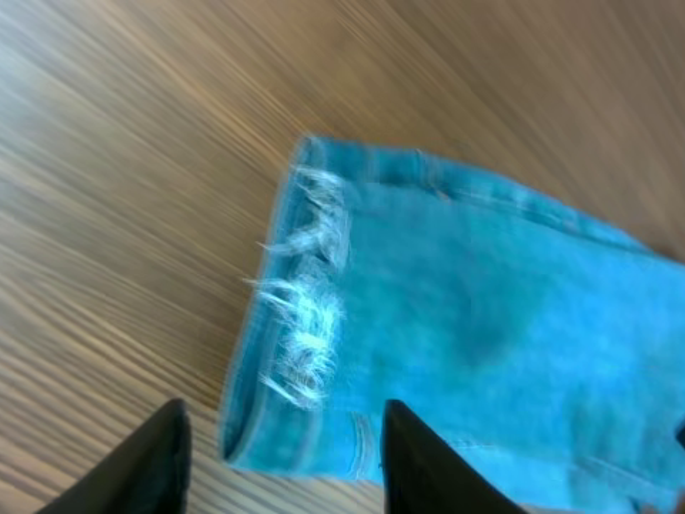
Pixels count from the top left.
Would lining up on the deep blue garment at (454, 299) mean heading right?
yes
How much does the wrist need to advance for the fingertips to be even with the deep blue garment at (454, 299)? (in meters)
0.210
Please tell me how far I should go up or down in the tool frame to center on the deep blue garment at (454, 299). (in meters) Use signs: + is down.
0.097
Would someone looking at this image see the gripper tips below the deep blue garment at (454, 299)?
yes
